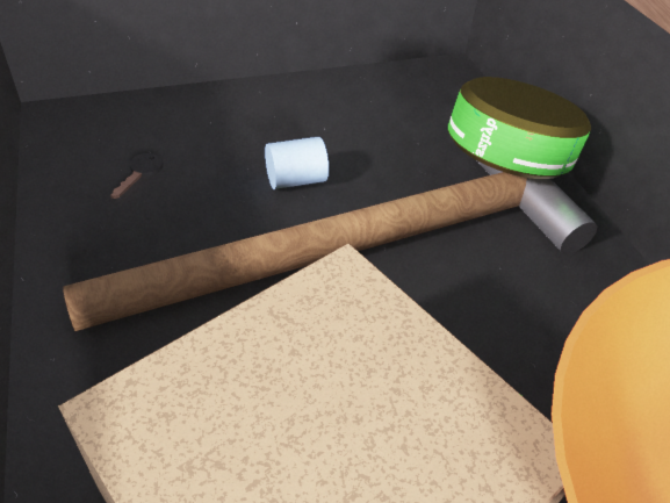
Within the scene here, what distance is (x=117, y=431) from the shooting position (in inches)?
8.81

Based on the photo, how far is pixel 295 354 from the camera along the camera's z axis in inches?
9.88

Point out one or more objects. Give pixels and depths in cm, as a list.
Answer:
- cylinder [296,163]: 41.4 cm
- key [139,170]: 43.3 cm
- hammer [323,241]: 37.0 cm
- can [518,128]: 37.2 cm

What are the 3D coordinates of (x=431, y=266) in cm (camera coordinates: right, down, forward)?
(5.9, 0.9, 39.1)

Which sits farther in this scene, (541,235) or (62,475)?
(541,235)

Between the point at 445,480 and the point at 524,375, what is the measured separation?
0.14m

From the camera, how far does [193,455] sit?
8.63 inches

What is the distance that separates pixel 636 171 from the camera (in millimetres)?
400

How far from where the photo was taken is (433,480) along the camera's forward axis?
0.718ft

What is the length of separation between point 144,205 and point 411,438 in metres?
0.26

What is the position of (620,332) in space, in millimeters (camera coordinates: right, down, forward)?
(111, 32, 248)

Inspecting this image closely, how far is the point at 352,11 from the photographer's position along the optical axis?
516 mm

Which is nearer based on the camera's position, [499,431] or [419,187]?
[499,431]

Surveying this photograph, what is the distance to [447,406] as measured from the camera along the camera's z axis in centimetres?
23.9

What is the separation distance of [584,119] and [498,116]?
6.3 centimetres

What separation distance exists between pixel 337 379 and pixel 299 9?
353mm

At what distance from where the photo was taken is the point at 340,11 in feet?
1.68
